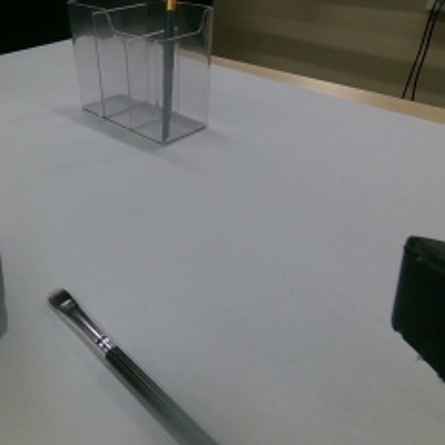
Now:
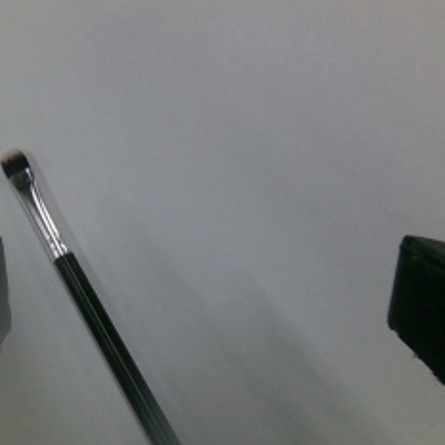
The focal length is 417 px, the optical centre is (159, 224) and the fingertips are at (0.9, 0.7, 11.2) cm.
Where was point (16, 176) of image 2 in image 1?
[61, 305]
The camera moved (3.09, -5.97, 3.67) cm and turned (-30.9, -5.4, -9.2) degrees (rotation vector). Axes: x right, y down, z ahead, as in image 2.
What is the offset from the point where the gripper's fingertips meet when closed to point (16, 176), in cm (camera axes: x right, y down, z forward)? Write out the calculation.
In image 1: (61, 305)
Lens distortion: small
Corrected for the turn = (61, 305) rotated by (30.9, 5.4, 9.2) degrees = (105, 60)
Parallax in y = 60 - 176 = -116 px
Pixels from centre = 60 - 224 = -164 px
Depth = (focal length · move down - pixels from centre · move ahead) / parallax = (417 · (-5.97) - (-164) · 3.67) / (-116) = (-2489.49 - (-601.88)) / (-116) = -1887.61 / (-116) = 16.3 cm
Right of the camera = (x - centre x) · depth / focal length = (16 - 159) · 16.3 / 417 = -5.6 cm
Down from the camera = (y - centre y) · depth / focal length = (176 - 224) · 16.3 / 417 = -1.9 cm
Offset = (right, down, depth) - fingertips = (-5.6, -1.9, 16.3) - (0.9, 0.7, 11.2) = (-6.5, -2.6, 5.1) cm
Between the fingers? no
